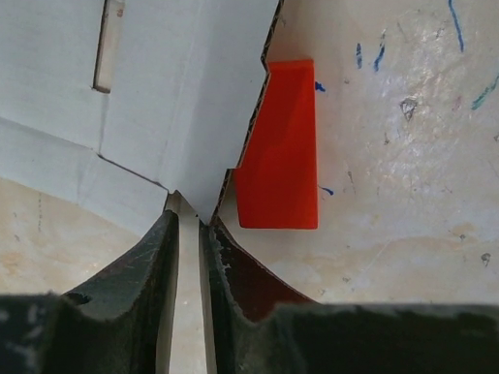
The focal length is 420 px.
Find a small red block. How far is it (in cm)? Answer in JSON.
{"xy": [276, 174], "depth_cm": 12.3}
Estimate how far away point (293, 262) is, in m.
0.149
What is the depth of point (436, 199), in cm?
12.8
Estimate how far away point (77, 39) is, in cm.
13.6
